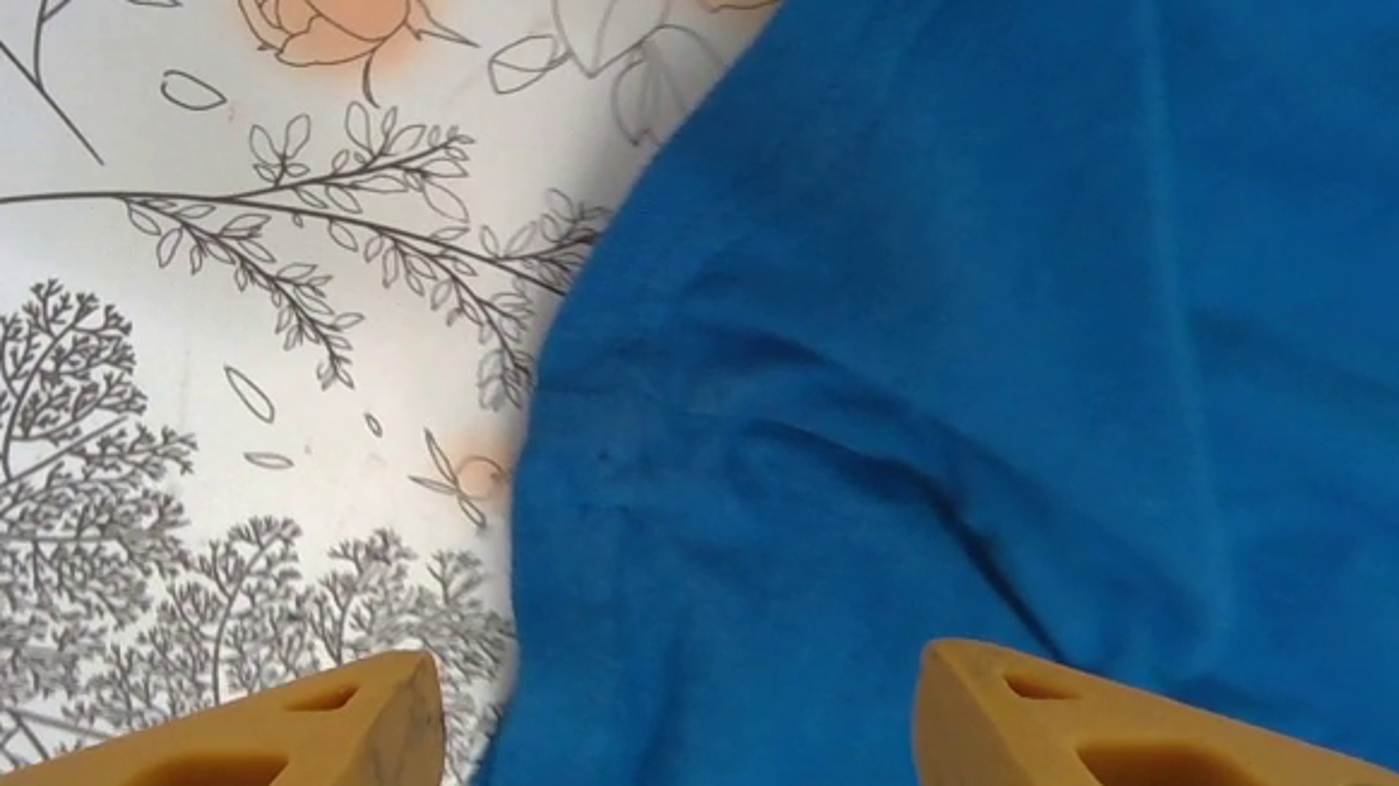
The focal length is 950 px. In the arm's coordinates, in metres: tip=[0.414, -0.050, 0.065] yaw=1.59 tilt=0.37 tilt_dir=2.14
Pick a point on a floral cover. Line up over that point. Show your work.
Floral cover: pixel (193, 246)
Where the gripper would land: (573, 504)
Offset right in the image ≈ -0.046 m
Offset up in the image ≈ 0.041 m
Image right, in the arm's axes = (cos(yaw), sin(yaw)) = (cos(1.59), sin(1.59)) = (-0.019, 1.000)
Image up, in the arm's axes = (-sin(yaw), cos(yaw)) = (-1.000, -0.019)
Move = offset right × image right + offset up × image up = -0.046 × (-0.019, 1.000) + 0.041 × (-1.000, -0.019) = (-0.040, -0.047) m
Target = tip + move = (0.414, -0.050) + (-0.040, -0.047) = (0.374, -0.097) m
Length of the move = √((-0.040)² + (-0.047)²) = 0.062 m
Lined up before moving (within 0.02 m)? 0.062 ≥ 0.02, so no
